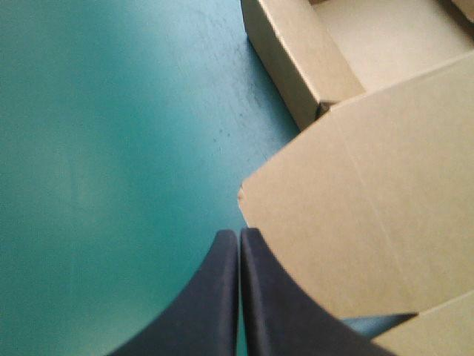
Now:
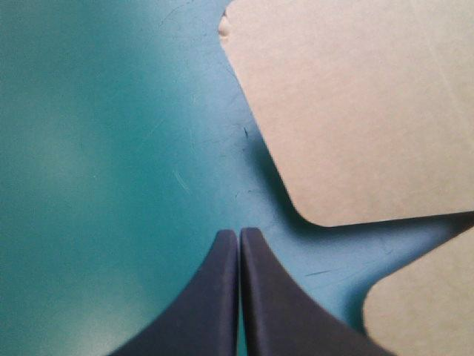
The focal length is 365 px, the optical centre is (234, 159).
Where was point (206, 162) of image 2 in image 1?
hidden
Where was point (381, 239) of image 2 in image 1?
hidden
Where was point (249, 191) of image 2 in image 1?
hidden
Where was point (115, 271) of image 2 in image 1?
out of view
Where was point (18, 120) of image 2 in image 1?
[96, 256]
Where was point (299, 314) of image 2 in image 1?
on the gripper
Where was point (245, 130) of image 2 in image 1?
hidden
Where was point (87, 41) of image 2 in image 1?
[139, 190]
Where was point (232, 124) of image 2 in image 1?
hidden
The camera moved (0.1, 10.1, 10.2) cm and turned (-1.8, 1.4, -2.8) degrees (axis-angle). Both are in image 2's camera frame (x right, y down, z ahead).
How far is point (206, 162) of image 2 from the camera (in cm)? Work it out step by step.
In image 1: hidden, so can't triangulate
Estimated depth: about 23.1 cm
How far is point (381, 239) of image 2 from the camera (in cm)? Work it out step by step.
In image 1: hidden, so can't triangulate
Estimated depth: about 21.0 cm
